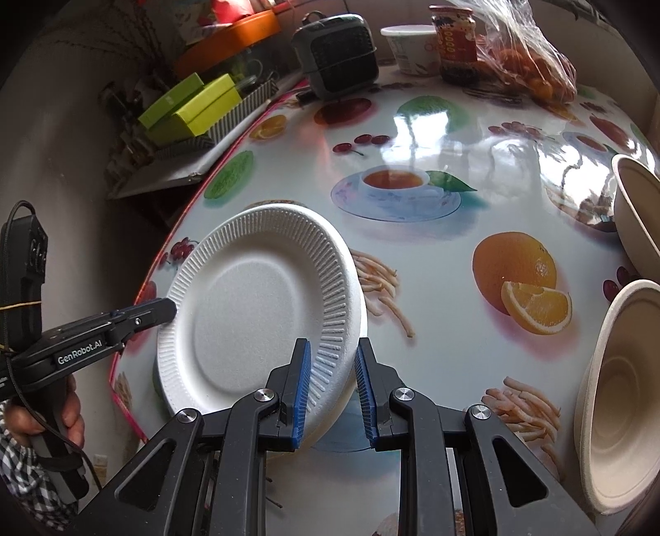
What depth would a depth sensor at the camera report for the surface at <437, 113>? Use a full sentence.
Looking through the camera, the surface at <437, 113> is about 23.1 cm away.
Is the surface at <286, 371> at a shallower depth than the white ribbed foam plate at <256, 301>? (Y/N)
Y
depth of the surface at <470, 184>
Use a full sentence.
Seen from the camera, the surface at <470, 184> lies at a depth of 17.4 cm.
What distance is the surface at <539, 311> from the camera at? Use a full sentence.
The distance from the camera to the surface at <539, 311> comes out to 11.7 cm.
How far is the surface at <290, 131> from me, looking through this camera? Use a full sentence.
The surface at <290, 131> sits 30.6 cm from the camera.
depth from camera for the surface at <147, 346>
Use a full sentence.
In camera coordinates, the surface at <147, 346> has a depth of 21.7 cm.
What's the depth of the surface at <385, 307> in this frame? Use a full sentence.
The camera sees the surface at <385, 307> at a depth of 15.5 cm.
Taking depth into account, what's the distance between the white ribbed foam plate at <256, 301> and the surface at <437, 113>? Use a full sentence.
The vector from the white ribbed foam plate at <256, 301> to the surface at <437, 113> has a length of 28.1 cm.
